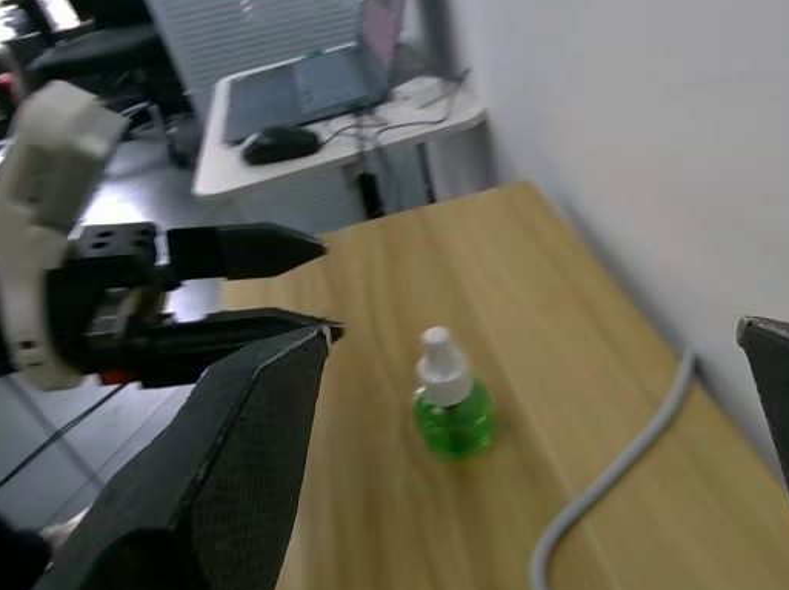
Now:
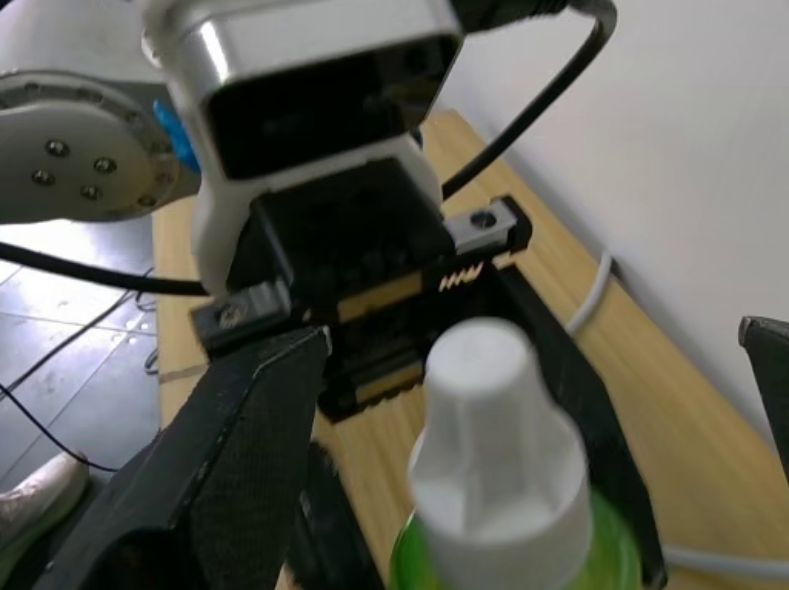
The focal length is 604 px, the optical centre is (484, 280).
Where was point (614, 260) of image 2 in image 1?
[698, 358]
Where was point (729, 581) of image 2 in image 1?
out of view
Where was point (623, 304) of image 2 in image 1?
[706, 411]
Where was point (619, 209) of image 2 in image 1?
[705, 305]
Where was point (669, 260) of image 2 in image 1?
hidden
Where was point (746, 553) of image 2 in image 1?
out of view
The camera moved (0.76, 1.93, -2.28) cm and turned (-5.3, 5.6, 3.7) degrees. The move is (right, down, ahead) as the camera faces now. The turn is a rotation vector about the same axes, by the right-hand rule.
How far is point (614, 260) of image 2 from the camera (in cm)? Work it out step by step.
Match in image 1: (698, 358)
Lens distortion: small
With the camera's turn undone = (698, 358) rotated by (5.3, -5.6, -3.7) degrees = (635, 289)
Disparity in y = 289 - 260 = 29 px
Pixels from centre = 289 - 280 = 9 px
Depth = (focal length * move down - pixels from centre * move ahead) / disparity = (604 * 1.93 - 9 * (-2.28)) / 29 = (1165.72 - (-20.52)) / 29 = 1186.24 / 29 = 40.9 cm
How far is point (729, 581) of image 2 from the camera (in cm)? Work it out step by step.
Match in image 1: out of view, so can't triangulate
Depth ~ 25.9 cm
